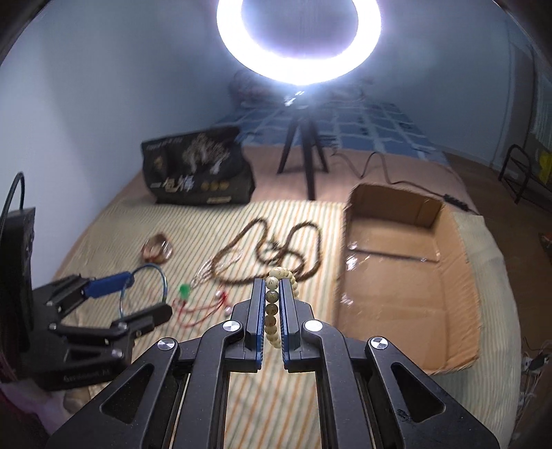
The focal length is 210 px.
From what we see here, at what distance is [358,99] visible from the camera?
87.9cm

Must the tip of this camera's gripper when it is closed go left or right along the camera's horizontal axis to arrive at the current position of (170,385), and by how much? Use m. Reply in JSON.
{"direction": "left", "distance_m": 0.035}

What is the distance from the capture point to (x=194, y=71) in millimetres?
700

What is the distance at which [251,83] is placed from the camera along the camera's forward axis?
3.062 feet

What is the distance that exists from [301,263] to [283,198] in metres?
0.16

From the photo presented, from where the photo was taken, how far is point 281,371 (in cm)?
18.9

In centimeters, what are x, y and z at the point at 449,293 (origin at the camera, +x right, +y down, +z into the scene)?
(23.6, 8.4, 19.8)

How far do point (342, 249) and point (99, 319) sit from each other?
37.9 cm

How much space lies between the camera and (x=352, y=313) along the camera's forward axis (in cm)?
22.1

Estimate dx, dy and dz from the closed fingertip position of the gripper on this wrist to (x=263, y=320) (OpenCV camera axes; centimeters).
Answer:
(-0.5, 0.3, -4.3)

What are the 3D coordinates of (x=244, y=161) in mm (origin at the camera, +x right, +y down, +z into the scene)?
(-48, -117, 354)

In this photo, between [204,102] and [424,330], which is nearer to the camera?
[424,330]

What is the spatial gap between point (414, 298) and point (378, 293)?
54 millimetres

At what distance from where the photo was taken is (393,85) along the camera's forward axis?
3.496 ft

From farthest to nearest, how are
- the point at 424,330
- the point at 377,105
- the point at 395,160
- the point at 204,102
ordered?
1. the point at 377,105
2. the point at 204,102
3. the point at 395,160
4. the point at 424,330

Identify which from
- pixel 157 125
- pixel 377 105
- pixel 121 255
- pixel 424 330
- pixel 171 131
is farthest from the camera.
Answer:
pixel 377 105

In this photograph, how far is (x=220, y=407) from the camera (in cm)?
4.3

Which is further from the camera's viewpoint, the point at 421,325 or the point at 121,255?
the point at 121,255

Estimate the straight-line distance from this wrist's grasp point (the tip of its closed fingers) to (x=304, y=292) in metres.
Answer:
0.14

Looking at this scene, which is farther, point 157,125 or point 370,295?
point 157,125

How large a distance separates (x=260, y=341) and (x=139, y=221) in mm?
431

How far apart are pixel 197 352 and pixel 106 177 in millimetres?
636

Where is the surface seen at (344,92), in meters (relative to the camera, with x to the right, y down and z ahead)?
(0.367, -0.697, 0.870)

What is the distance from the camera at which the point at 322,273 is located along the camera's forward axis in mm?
271

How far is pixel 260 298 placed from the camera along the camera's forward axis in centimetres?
10.0

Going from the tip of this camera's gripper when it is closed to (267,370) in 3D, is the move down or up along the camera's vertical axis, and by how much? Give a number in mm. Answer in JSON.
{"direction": "down", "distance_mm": 114}

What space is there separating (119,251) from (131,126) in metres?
0.43
